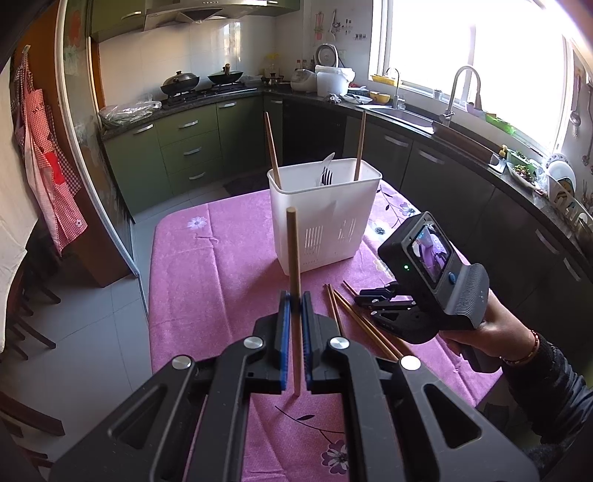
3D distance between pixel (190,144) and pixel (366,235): 156.1 cm.
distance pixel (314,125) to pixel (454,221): 96.5 cm.
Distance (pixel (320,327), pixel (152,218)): 190.1 cm.
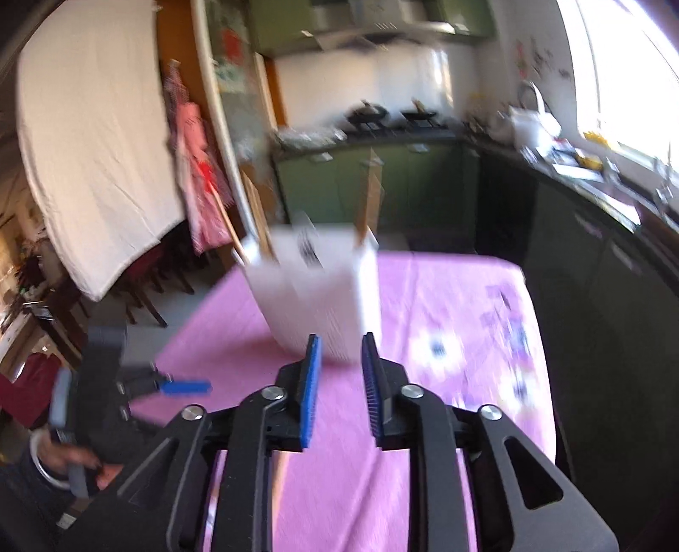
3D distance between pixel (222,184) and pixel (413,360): 123.5 cm.
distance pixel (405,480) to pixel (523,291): 34.3 cm.
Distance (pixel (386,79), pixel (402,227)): 125.7 cm.
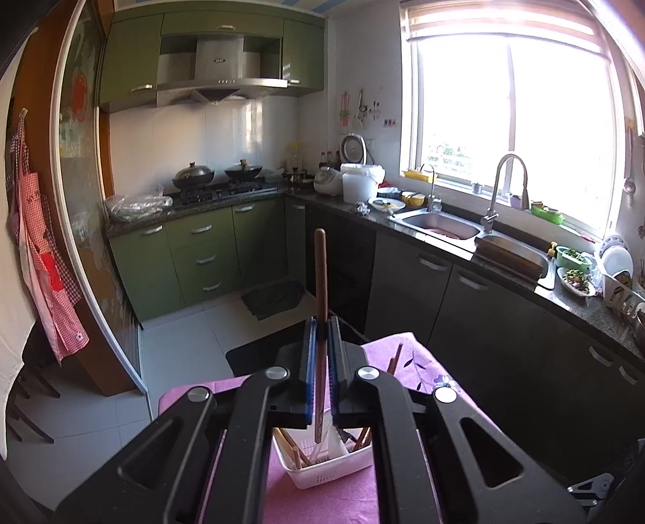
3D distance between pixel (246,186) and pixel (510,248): 171.8 cm.
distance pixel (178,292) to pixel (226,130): 136.2 cm.
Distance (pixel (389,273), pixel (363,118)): 123.2 cm.
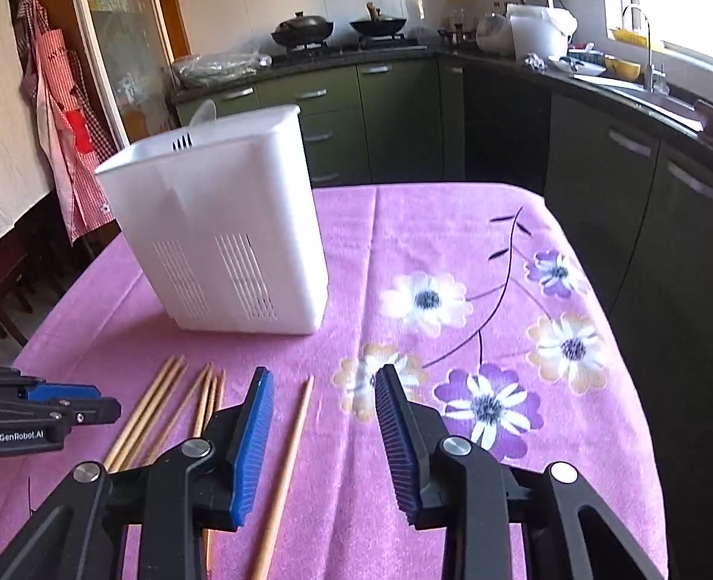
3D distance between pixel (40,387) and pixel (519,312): 35.9 cm.
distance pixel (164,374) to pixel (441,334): 21.8 cm.
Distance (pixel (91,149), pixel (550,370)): 135.6 cm.
